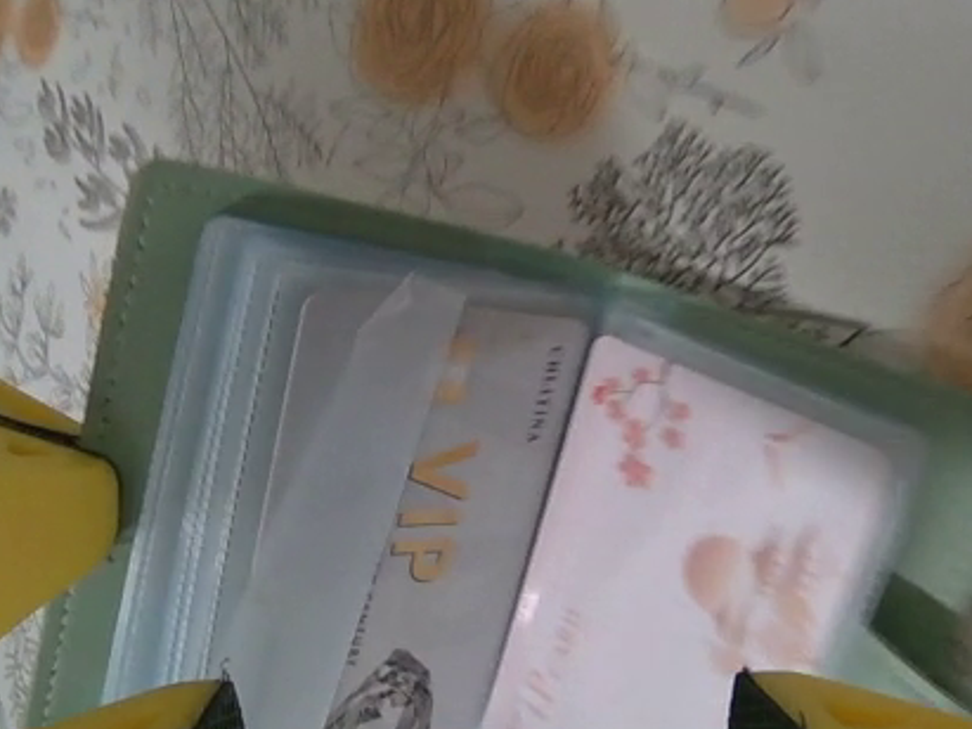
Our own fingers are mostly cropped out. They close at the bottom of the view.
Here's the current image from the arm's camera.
### does the gripper's pointing line pass within 3 cm of the white vip card seen at x=426, y=649
No.

### How far in front of the tool tip does the white vip card seen at x=426, y=649 sit along the tool axis, ignoring sideways offset, in cm? Just the number.
6.0

